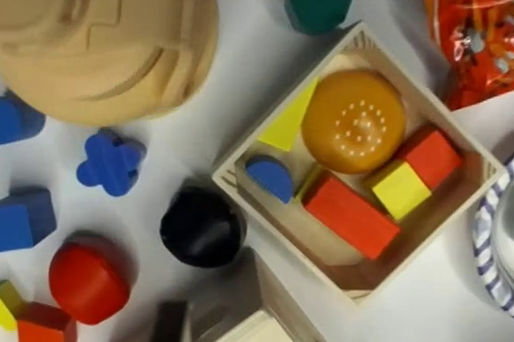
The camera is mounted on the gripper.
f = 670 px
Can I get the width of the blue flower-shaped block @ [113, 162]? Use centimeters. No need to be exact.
I'd say 4 centimeters.
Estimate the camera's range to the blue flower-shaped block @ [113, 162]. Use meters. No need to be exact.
About 0.43 meters.
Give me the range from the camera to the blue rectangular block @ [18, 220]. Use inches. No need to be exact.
Around 17 inches.
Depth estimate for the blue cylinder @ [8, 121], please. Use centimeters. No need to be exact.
Roughly 40 centimeters.
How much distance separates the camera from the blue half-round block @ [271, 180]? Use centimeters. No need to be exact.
That's 44 centimeters.
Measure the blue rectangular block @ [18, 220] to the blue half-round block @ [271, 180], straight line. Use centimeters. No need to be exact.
The distance is about 16 centimeters.
